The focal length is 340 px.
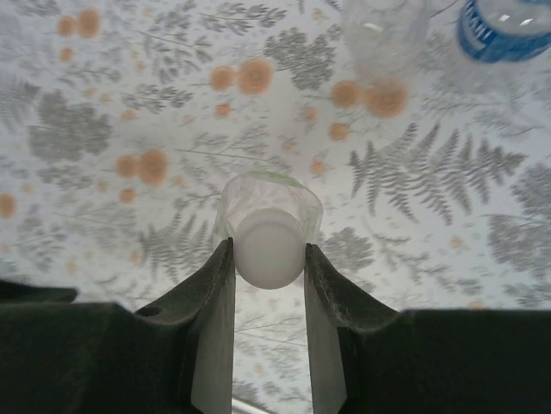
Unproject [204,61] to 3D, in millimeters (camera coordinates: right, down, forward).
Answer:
(-87, -172, 403)

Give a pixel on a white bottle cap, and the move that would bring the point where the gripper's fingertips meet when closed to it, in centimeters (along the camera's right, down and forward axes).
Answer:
(269, 251), offset (-0.1, -0.2, -2.0)

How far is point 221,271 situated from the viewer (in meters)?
0.105

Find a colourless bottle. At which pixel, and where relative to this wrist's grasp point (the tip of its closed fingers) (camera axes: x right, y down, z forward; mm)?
[383,34], offset (109, -191, 189)

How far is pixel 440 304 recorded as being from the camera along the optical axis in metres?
0.334

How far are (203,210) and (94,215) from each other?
17.5 cm

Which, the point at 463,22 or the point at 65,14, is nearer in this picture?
the point at 463,22

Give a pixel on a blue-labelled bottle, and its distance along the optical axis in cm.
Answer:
[508,26], 20.5 cm

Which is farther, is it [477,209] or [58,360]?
[477,209]

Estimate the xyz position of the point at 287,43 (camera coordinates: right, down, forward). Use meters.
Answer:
(0.011, -0.178, 0.370)

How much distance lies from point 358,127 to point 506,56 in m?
0.142

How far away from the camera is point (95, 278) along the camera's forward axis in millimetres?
474

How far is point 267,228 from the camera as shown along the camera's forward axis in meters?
0.138

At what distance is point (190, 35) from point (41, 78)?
0.828 ft

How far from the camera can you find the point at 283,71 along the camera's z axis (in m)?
0.373

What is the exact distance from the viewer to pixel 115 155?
0.452 m

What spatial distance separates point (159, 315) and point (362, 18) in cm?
38.3

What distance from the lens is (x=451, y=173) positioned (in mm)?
325

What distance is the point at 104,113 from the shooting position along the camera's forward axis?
454mm

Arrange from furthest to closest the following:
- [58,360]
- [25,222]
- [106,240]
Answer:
[25,222] > [106,240] > [58,360]
